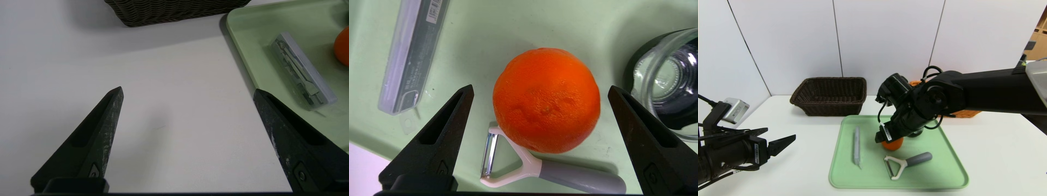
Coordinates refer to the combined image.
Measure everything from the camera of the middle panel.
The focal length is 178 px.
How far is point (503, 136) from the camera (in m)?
0.174
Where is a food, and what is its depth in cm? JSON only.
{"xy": [545, 99], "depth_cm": 9.3}
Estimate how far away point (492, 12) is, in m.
0.153
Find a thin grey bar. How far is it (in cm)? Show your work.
Position in the image: (408, 54)
Opposite edges: (390, 50), (432, 60)
Apparent size = √((432 - 390)² + (60 - 50)²) = 43 px
True size ≈ 3.4 cm
Depth = focal length × true size / apparent size = 178 × 3.4 / 43 = 14.1 cm
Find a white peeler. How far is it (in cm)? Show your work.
Position in the image: (523, 169)
Opposite edges: (484, 154), (622, 179)
Apparent size = √((622 - 484)² + (179 - 154)²) = 140 px
True size ≈ 13.8 cm
Depth = focal length × true size / apparent size = 178 × 13.8 / 140 = 17.5 cm
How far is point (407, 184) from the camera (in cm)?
5.5
